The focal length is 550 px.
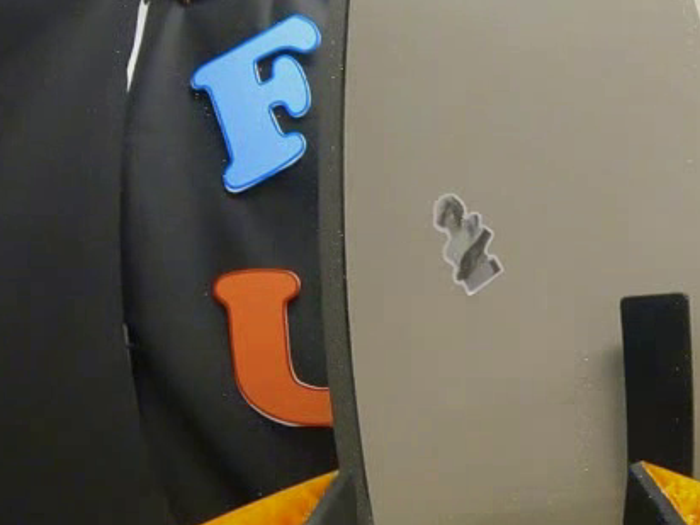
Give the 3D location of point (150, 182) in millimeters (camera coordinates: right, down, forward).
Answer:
(-408, -171, 1032)

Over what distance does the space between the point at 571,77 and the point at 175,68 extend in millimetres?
1000

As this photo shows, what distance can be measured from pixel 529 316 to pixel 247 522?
226 mm

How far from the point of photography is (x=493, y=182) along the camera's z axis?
31.4cm

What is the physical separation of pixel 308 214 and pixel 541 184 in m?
0.744

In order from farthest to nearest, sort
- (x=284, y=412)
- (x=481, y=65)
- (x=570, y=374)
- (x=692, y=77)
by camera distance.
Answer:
1. (x=284, y=412)
2. (x=481, y=65)
3. (x=570, y=374)
4. (x=692, y=77)

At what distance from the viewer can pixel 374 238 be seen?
0.366 meters

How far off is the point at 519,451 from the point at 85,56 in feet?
3.328

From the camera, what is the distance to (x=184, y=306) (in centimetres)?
101.9

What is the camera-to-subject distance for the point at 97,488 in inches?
31.72

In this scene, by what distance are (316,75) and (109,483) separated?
0.951m

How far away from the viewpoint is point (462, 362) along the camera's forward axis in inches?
12.78

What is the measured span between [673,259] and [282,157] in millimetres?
865

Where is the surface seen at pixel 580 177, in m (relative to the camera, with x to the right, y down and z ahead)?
(0.127, -0.054, 0.279)

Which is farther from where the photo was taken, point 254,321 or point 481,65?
point 254,321

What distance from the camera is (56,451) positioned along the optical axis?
749 mm

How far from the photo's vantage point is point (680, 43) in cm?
23.5

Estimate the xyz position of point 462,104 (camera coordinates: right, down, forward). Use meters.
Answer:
(0.069, -0.115, 0.329)

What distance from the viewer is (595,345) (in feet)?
0.891

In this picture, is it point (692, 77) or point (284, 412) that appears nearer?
point (692, 77)

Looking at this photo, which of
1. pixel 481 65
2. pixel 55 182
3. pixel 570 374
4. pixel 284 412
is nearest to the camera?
pixel 570 374

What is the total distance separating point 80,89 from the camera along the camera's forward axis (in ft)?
2.896
